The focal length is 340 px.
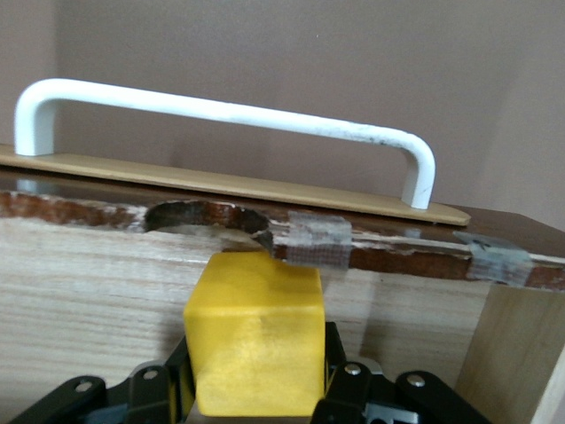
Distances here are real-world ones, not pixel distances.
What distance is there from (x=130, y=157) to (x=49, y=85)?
0.158 m

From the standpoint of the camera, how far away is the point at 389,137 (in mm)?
132

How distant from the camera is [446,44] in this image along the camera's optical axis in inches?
10.31

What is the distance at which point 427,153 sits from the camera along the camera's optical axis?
0.135 metres

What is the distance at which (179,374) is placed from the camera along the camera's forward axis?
119 mm

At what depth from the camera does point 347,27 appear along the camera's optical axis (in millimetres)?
256

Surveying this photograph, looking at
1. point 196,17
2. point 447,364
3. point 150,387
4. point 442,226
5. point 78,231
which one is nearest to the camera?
point 150,387

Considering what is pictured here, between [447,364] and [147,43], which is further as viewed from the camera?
[147,43]

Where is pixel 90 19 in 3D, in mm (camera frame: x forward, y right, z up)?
(249, -139, 140)

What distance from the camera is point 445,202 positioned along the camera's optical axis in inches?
11.90

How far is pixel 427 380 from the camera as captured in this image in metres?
0.104

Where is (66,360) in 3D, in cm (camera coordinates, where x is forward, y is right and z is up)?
(19.2, -12.2, -8.4)

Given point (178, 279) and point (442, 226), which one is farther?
point (178, 279)

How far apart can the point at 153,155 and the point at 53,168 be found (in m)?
0.160

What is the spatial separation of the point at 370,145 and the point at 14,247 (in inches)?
9.68

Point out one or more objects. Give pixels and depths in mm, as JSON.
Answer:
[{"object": "yellow block", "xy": [257, 336], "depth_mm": 117}, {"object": "handle", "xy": [222, 109], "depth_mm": 128}]

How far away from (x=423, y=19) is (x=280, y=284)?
239mm

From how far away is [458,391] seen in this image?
0.207 meters
